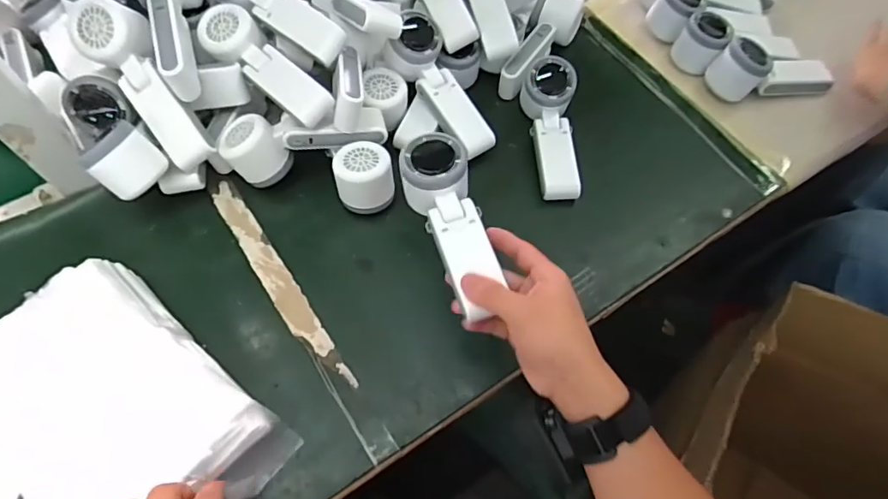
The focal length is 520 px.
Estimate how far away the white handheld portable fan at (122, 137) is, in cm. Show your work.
Edge pixels: (69, 82), (144, 193)
Physical size ≈ 12.9 cm
Apparent size = √((144 - 69)² + (193 - 82)²) = 134 px
Distance from the camera = focal length × physical size / apparent size = 520 × 12.9 / 134 = 50.1 cm
